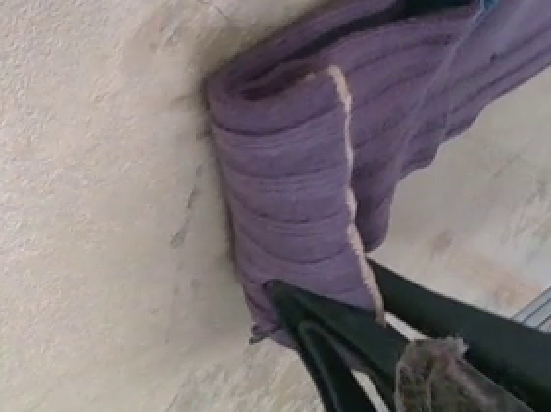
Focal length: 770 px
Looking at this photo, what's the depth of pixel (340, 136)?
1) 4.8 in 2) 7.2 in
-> 2
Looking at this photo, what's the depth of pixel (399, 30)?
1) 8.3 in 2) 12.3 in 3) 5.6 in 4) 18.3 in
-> 1
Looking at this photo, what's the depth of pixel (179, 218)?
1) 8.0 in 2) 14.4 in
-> 1
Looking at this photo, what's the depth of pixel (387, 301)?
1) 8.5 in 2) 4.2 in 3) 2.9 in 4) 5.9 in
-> 1
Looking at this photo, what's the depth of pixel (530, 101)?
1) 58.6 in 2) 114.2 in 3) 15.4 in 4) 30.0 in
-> 3
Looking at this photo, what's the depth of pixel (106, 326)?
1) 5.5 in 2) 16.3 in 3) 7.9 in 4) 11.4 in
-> 3
